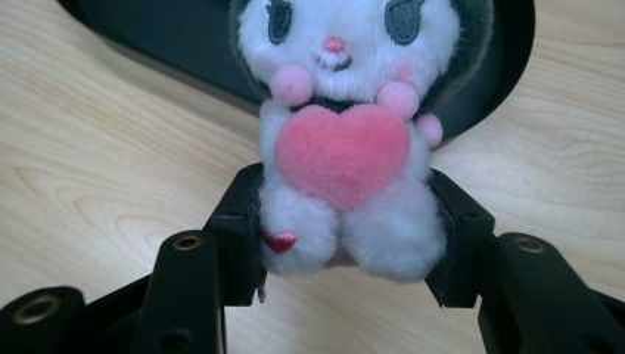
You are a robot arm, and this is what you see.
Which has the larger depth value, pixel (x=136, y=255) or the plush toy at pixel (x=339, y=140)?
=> Pixel (x=136, y=255) lies farther out.
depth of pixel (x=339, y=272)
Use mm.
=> I'd say 178 millimeters.
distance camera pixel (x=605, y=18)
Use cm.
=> It's roughly 19.5 centimeters from the lens.
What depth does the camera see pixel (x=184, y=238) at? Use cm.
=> Somewhere near 7.3 centimeters.
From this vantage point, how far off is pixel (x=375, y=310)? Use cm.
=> The depth is 17.4 centimeters.
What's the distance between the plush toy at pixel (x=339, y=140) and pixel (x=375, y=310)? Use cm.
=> About 13.9 centimeters, straight-line.
